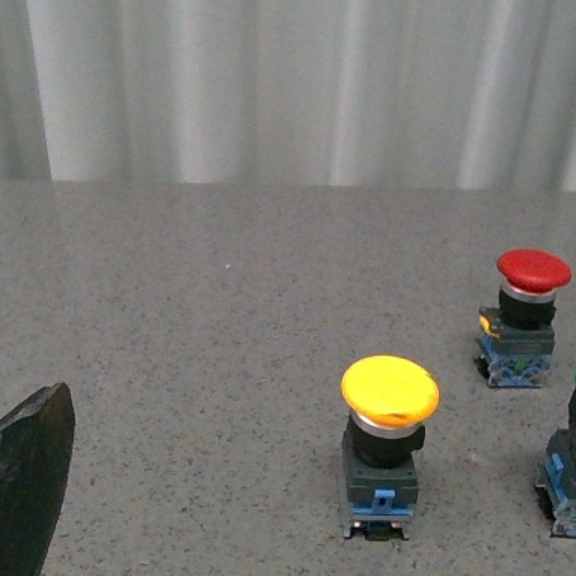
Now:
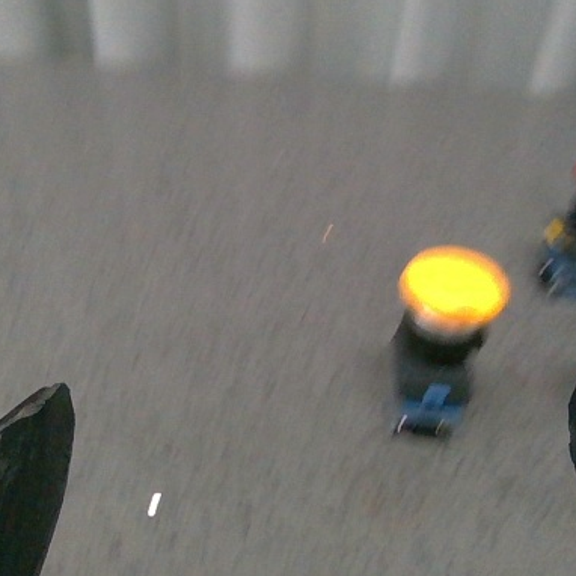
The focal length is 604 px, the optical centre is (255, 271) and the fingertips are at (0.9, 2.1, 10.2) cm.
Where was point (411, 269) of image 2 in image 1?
[349, 378]
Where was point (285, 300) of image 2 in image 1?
[238, 410]
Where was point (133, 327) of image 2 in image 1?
[90, 447]
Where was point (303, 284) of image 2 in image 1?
[255, 393]
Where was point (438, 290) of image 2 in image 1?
[374, 397]
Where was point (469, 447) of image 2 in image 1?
[421, 547]
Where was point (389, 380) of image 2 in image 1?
[340, 486]
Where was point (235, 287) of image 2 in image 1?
[190, 399]
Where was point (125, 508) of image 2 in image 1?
out of view
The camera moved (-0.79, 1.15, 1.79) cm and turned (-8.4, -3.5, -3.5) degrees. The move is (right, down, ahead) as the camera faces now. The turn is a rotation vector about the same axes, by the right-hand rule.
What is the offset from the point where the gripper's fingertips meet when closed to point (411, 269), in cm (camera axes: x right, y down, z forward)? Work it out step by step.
In image 1: (349, 378)
Lens distortion: small
With the camera's turn undone = (349, 378) rotated by (8.4, 3.5, 3.5) degrees = (381, 296)
Shift in x = 381 − 411 = -30 px
Pixels from centre = 381 − 255 = 126 px
Depth = (focal length × move right − pixels from centre × move ahead) ÷ shift = (604 × (-0.79) − 126 × 1.79) ÷ (-30) = (-477.16 − 225.54) ÷ (-30) = -702.7 ÷ (-30) = 23.4 cm
Right of the camera = (x − centre x) × depth ÷ focal length = (411 − 255) × 23.4 ÷ 604 = 6.0 cm
Down from the camera = (y − centre y) × depth ÷ focal length = (269 − 271) × 23.4 ÷ 604 = -0.1 cm
Offset = (right, down, depth) − fingertips = (6.0, -0.1, 23.4) − (0.9, 2.1, 10.2) = (5.1, -2.2, 13.2) cm
Would the fingertips close on that exact spot? no
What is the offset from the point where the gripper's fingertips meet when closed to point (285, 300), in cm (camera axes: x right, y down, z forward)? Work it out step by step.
In image 1: (238, 410)
Lens distortion: small
With the camera's turn undone = (238, 410) rotated by (8.4, 3.5, 3.5) degrees = (269, 319)
Shift in y = 319 − 300 = 19 px
Pixels from centre = 319 − 271 = 48 px
Depth = (focal length × move down − pixels from centre × move ahead) ÷ shift = (604 × 1.15 − 48 × 1.79) ÷ 19 = (694.6 − 85.92) ÷ 19 = 608.68 ÷ 19 = 32.0 cm
Right of the camera = (x − centre x) × depth ÷ focal length = (285 − 255) × 32.0 ÷ 604 = 1.6 cm
Down from the camera = (y − centre y) × depth ÷ focal length = (300 − 271) × 32.0 ÷ 604 = 1.5 cm
Offset = (right, down, depth) − fingertips = (1.6, 1.5, 32.0) − (0.9, 2.1, 10.2) = (0.7, -0.6, 21.8) cm
Would the fingertips close on that exact spot? no
